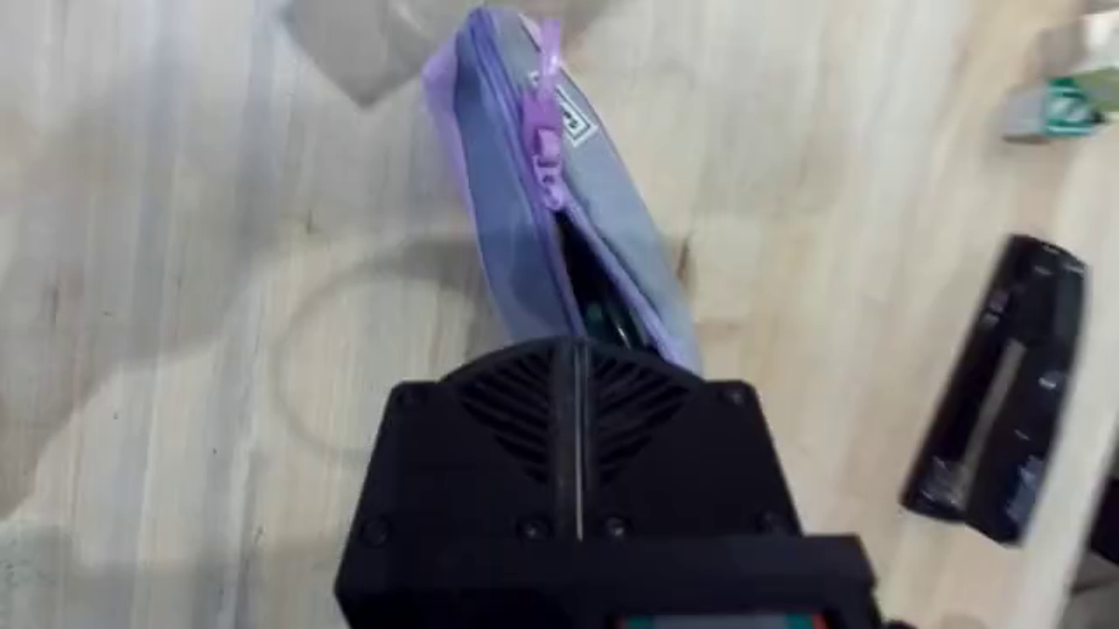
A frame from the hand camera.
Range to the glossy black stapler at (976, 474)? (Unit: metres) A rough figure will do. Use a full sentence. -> From the lens, the glossy black stapler at (976, 474) is about 0.37 m away.
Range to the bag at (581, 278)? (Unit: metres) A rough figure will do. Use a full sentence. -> From the lens, the bag at (581, 278) is about 0.28 m away.
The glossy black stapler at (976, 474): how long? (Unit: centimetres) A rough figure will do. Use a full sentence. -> End to end, the glossy black stapler at (976, 474) spans about 17 cm.
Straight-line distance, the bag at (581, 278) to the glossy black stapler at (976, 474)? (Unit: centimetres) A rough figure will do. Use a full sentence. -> In the real scene, the bag at (581, 278) and the glossy black stapler at (976, 474) are separated by 27 cm, point to point.
